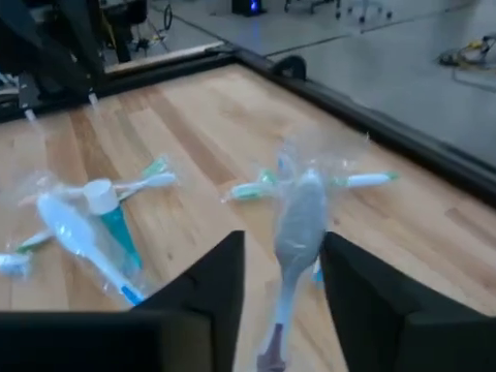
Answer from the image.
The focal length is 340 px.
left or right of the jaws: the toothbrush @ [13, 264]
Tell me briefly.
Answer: It's left for the toothbrush @ [13, 264].
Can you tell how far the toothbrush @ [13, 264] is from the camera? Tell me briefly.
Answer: The toothbrush @ [13, 264] sits about 31.1 cm away.
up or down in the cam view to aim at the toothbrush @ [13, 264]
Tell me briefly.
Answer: In the picture, down.
